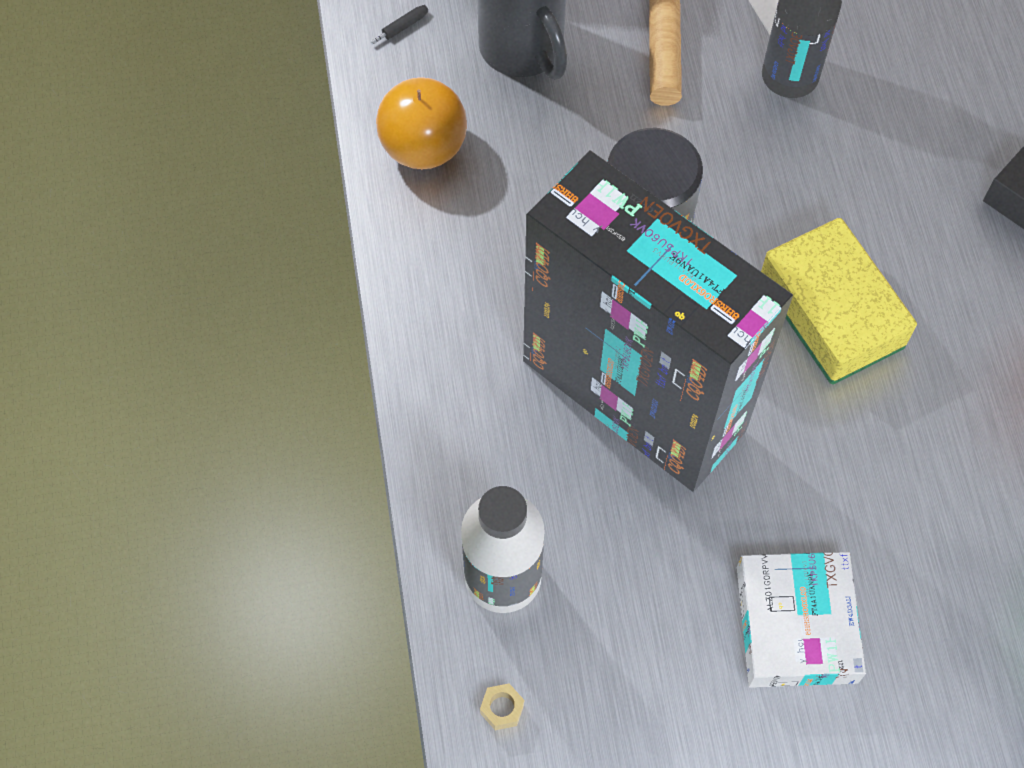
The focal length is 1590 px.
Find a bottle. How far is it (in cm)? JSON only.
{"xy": [502, 550], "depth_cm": 98.7}
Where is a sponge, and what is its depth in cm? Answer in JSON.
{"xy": [839, 301], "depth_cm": 113.8}
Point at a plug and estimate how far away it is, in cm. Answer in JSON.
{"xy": [402, 23], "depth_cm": 127.8}
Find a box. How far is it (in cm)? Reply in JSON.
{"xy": [800, 619], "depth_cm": 105.1}
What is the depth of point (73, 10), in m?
2.436
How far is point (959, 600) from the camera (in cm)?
108.5
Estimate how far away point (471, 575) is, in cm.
103.7
